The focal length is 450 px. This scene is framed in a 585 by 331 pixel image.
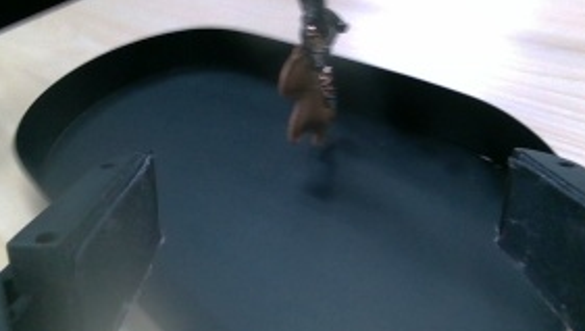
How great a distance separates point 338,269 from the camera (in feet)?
0.594

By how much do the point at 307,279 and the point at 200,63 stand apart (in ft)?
0.645

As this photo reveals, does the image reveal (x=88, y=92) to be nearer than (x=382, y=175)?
No

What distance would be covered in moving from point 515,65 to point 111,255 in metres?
0.268

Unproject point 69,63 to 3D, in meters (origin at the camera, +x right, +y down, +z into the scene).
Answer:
(-0.187, -0.086, 0.375)

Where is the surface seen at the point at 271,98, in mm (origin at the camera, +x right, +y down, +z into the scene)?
(-13, -41, 278)

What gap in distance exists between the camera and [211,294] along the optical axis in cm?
18.2

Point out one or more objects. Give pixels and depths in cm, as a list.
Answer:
- small brown charm (309, 88): 20.7 cm

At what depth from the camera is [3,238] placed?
22.6cm

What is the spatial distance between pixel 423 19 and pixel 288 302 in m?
0.250

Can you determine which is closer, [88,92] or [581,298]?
[581,298]

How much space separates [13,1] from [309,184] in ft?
2.638

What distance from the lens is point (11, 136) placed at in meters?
0.299

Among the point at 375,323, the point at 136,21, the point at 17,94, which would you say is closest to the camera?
the point at 375,323

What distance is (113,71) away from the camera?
0.309 meters

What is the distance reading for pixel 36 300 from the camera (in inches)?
2.53

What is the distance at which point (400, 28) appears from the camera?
33.2 cm

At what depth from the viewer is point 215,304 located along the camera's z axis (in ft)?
0.582
